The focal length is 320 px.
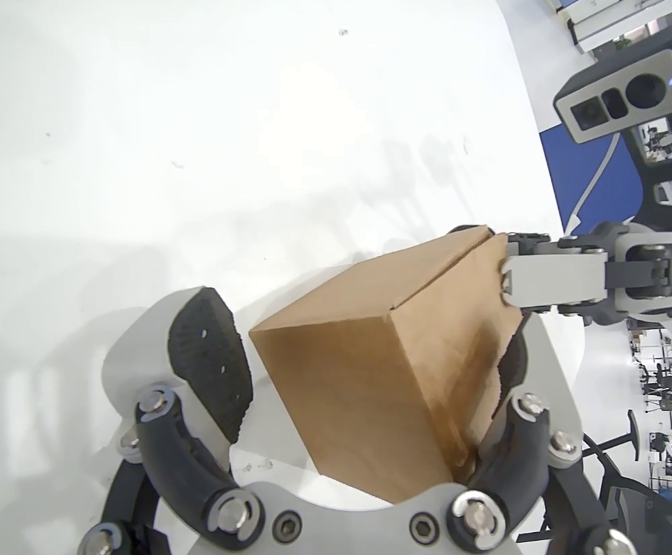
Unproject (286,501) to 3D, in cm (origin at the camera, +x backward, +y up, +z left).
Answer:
(-5.9, -4.3, 1.0)

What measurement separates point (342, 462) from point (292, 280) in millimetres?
87

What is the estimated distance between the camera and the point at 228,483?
0.213 feet

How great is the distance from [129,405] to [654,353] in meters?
7.407

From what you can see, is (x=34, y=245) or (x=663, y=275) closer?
(x=34, y=245)

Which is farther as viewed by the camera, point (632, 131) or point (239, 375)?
point (632, 131)

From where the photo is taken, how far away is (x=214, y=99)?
6.02 inches

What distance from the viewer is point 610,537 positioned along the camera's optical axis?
5.4 centimetres

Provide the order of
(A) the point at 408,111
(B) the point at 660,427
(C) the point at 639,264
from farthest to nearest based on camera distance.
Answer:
1. (B) the point at 660,427
2. (A) the point at 408,111
3. (C) the point at 639,264

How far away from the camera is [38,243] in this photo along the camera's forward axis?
0.103m

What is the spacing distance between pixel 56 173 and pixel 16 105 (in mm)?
24

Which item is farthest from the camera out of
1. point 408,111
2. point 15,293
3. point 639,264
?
point 408,111

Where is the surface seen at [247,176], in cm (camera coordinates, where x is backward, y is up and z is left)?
(-15.8, 4.8, 4.2)

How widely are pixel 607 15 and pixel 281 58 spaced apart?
22.930ft

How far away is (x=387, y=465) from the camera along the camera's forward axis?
108mm

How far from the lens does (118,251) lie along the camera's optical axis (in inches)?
4.63

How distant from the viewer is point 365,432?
0.358 ft

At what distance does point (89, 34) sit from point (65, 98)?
0.097ft

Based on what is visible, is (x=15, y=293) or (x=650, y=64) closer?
(x=15, y=293)

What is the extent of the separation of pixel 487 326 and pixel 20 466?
0.157 meters

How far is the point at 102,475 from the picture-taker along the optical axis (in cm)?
10.0

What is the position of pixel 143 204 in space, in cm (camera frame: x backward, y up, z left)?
(-12.6, 2.7, 7.3)

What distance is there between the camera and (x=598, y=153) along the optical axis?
42.10 inches
